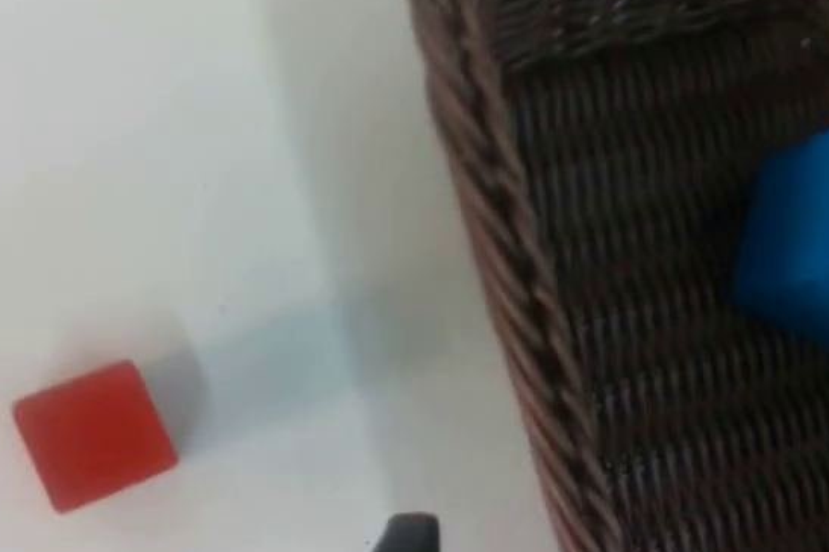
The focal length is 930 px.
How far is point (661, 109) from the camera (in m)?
0.298
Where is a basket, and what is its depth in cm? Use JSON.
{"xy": [744, 478], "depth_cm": 29.0}
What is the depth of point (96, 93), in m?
0.258
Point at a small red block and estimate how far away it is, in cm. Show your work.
Position in the image: (94, 437)
Edge pixels: (71, 381), (118, 490)
Apparent size = sqrt((118 - 71)**2 + (490 - 381)**2) = 119 px
Physical size ~ 2.8 cm
Distance from the camera = focal length * physical size / apparent size = 930 * 2.8 / 119 = 21.9 cm
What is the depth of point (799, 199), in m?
0.272
